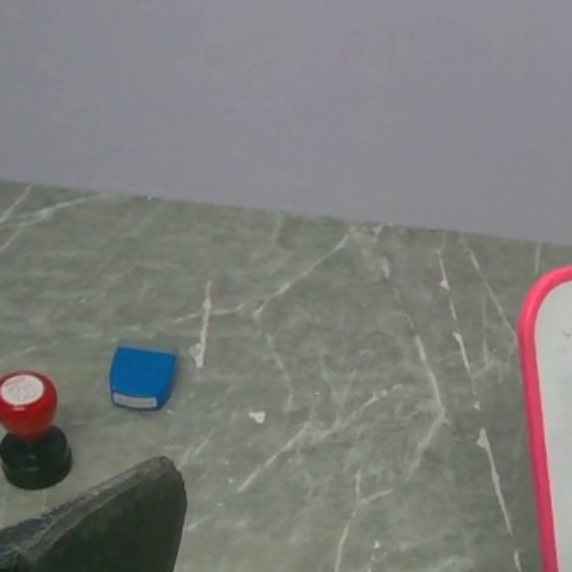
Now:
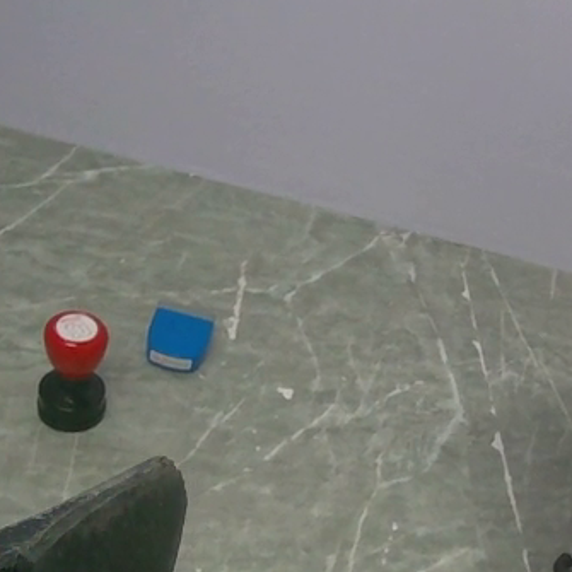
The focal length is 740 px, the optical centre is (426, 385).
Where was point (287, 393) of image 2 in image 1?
[259, 417]
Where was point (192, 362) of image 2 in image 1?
[157, 400]
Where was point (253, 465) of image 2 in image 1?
[227, 498]
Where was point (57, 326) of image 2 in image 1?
[1, 391]
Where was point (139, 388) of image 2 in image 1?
[105, 433]
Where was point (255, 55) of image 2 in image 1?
[192, 68]
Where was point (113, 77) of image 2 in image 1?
[54, 111]
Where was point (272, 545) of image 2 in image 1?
out of view
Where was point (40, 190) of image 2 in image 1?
out of view
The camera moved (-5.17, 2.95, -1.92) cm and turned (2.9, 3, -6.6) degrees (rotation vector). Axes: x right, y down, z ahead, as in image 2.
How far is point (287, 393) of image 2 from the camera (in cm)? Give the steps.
In image 1: (259, 417)
Lens distortion: small
Corrected for the turn = (259, 417) rotated by (-2.9, -3, 6.6) degrees = (212, 433)
Disparity in x = 212 - 287 = -75 px
Pixels from centre = 212 - 426 = -214 px
Depth = (focal length * move right - pixels from centre * move ahead) / disparity = (740 * (-5.17) - (-214) * (-1.92)) / (-75) = (-3825.8 - 410.88) / (-75) = -4236.68 / (-75) = 56.5 cm
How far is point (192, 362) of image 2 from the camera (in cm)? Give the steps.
In image 1: (157, 400)
Lens distortion: small
Corrected for the turn = (157, 400) rotated by (-2.9, -3, 6.6) degrees = (110, 404)
Disparity in x = 110 - 192 = -82 px
Pixels from centre = 110 - 426 = -316 px
Depth = (focal length * move right - pixels from centre * move ahead) / disparity = (740 * (-5.17) - (-316) * (-1.92)) / (-82) = (-3825.8 - 606.72) / (-82) = -4432.52 / (-82) = 54.1 cm
